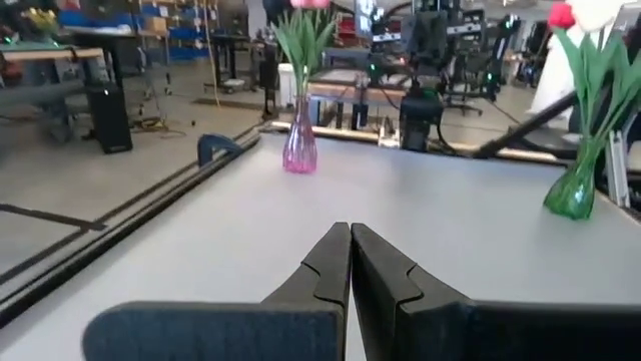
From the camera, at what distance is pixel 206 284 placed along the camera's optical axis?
0.35m

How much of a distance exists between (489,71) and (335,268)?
206.7cm

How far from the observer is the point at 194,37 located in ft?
16.81

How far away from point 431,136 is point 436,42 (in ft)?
0.92

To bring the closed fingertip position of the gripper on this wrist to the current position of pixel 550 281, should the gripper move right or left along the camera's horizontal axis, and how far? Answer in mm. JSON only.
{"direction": "right", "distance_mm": 260}

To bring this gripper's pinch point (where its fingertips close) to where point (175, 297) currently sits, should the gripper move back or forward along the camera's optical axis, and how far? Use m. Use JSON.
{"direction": "forward", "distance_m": 0.221}

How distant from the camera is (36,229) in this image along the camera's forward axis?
1.93m

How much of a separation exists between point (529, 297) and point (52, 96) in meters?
4.02

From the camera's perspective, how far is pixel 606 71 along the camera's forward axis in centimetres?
44.1

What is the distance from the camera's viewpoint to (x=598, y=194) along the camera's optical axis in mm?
612

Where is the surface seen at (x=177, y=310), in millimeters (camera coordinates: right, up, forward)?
(-15, -13, 34)

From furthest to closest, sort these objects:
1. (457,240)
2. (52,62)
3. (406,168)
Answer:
(52,62) > (406,168) > (457,240)

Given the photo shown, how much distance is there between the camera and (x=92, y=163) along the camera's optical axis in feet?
9.29

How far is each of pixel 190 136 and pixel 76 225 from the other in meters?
1.83

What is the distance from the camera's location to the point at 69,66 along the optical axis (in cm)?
328.8

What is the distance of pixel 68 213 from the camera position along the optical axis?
2.11 m

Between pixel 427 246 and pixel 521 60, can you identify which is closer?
pixel 427 246

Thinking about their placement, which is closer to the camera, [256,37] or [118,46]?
[118,46]

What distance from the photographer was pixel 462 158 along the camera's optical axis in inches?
28.93

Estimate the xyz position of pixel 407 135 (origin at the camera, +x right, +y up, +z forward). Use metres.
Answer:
(0.191, 0.107, 0.734)

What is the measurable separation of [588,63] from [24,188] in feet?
10.56

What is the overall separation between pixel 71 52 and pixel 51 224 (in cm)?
199.3

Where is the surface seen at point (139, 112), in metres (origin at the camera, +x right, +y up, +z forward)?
(-2.365, 0.909, 4.168)

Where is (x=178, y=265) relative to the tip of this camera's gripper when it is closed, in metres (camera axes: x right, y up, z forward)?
(-0.177, -0.076, 0.265)

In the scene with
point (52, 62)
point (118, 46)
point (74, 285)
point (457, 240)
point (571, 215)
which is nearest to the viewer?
point (74, 285)

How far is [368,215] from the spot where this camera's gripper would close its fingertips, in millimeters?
394
